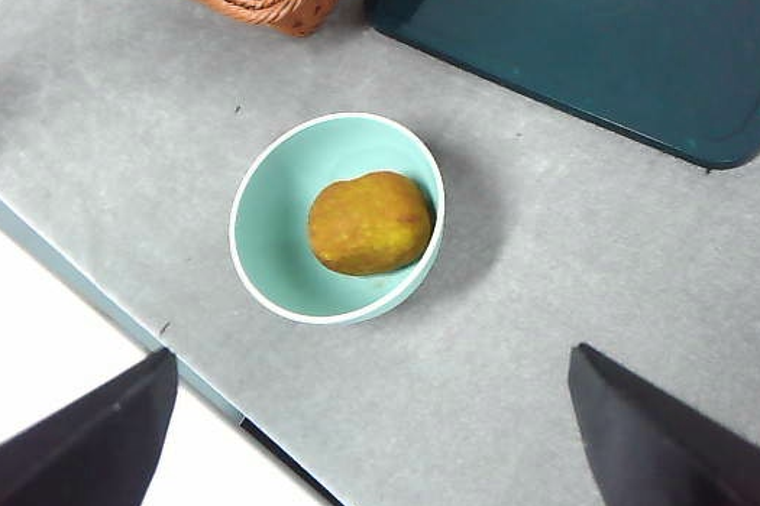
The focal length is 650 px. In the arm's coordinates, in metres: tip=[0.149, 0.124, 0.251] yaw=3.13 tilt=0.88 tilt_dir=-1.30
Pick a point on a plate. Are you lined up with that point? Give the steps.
Plate: at (592, 3)
Going straight down, the gripper lands at: (525, 474)
Offset right in the image ≈ 0.069 m
Offset up in the image ≈ 0.270 m
Image right, in the arm's axes = (cos(yaw), sin(yaw)) = (cos(3.13), sin(3.13)) = (-1.000, 0.012)
Image up, in the arm's axes = (-sin(yaw), cos(yaw)) = (-0.012, -1.000)
Move = offset right × image right + offset up × image up = 0.069 × (-1.000, 0.012) + 0.270 × (-0.012, -1.000) = (-0.072, -0.269) m
Target = tip + move = (0.149, 0.124) + (-0.072, -0.269) = (0.077, -0.145) m
Distance to move = √((-0.072)² + (-0.269)²) = 0.278 m
Lined up (within 0.02 m)? 0.278 ≥ 0.02, so no
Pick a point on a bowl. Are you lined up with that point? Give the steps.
Bowl: at (274, 220)
Going straight down, the gripper lands at: (525, 474)
Offset right in the image ≈ -0.127 m
Offset up in the image ≈ 0.138 m
Image right, in the arm's axes = (cos(yaw), sin(yaw)) = (cos(3.13), sin(3.13)) = (-1.000, 0.012)
Image up, in the arm's axes = (-sin(yaw), cos(yaw)) = (-0.012, -1.000)
Move = offset right × image right + offset up × image up = -0.127 × (-1.000, 0.012) + 0.138 × (-0.012, -1.000) = (0.125, -0.140) m
Target = tip + move = (0.149, 0.124) + (0.125, -0.140) = (0.274, -0.016) m
Distance to move = √(0.125² + (-0.140)²) = 0.188 m
Lined up (within 0.02 m)? 0.188 ≥ 0.02, so no
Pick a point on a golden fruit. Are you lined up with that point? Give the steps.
Golden fruit: at (371, 223)
Going straight down, the gripper lands at: (525, 474)
Offset right in the image ≈ -0.062 m
Offset up in the image ≈ 0.120 m
Image right, in the arm's axes = (cos(yaw), sin(yaw)) = (cos(3.13), sin(3.13)) = (-1.000, 0.012)
Image up, in the arm's axes = (-sin(yaw), cos(yaw)) = (-0.012, -1.000)
Move = offset right × image right + offset up × image up = -0.062 × (-1.000, 0.012) + 0.120 × (-0.012, -1.000) = (0.061, -0.121) m
Target = tip + move = (0.149, 0.124) + (0.061, -0.121) = (0.210, 0.003) m
Distance to move = √(0.061² + (-0.121)²) = 0.136 m
Lined up (within 0.02 m)? 0.136 ≥ 0.02, so no
